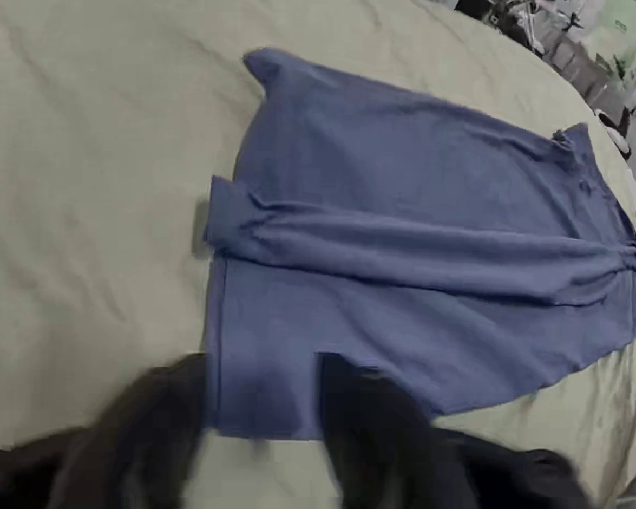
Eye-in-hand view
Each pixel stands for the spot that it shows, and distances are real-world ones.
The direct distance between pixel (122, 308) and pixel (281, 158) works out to 5.2 inches.
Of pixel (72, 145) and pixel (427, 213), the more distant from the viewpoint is pixel (427, 213).
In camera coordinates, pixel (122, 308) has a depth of 5.0 inches.
